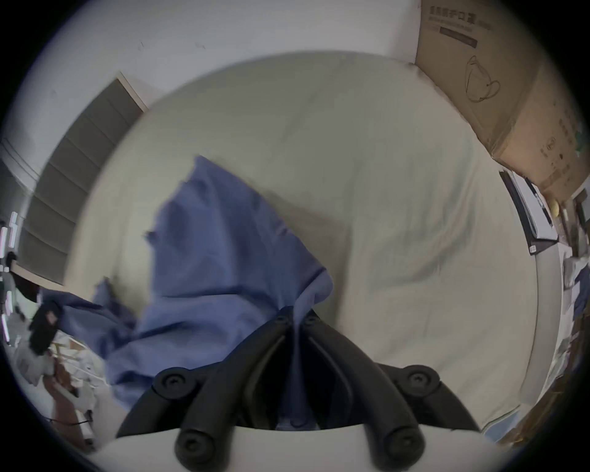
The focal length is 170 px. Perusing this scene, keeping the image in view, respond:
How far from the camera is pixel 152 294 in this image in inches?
6.50

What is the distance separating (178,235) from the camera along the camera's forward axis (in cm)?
18.0

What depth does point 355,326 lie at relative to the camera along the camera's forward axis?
133 millimetres

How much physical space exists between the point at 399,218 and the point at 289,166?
0.138m

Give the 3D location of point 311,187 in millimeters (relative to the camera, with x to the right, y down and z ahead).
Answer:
(18, -53, 185)

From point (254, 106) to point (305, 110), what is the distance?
0.364ft

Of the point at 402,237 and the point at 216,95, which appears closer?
the point at 402,237

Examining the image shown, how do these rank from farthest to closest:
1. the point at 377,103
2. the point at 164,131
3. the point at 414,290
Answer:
the point at 164,131
the point at 377,103
the point at 414,290

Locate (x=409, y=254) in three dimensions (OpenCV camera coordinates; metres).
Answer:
(0.110, 0.018, 0.145)

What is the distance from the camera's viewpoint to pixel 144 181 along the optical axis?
268mm

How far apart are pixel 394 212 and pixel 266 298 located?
0.152 m

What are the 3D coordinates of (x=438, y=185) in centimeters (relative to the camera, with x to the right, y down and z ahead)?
(17.7, -6.3, 16.2)

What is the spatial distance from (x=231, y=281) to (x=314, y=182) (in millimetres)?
135

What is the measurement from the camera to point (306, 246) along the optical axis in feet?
0.539

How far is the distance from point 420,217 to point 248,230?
180 mm

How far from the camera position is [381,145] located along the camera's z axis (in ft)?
0.631

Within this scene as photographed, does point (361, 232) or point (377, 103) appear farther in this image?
point (377, 103)

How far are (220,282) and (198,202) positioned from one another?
101 millimetres

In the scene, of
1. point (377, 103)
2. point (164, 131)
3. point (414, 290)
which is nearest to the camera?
point (414, 290)

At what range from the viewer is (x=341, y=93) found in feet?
0.827

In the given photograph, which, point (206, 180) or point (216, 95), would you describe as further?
point (216, 95)

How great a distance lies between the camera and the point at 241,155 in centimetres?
22.3

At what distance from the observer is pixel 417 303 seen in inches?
5.05
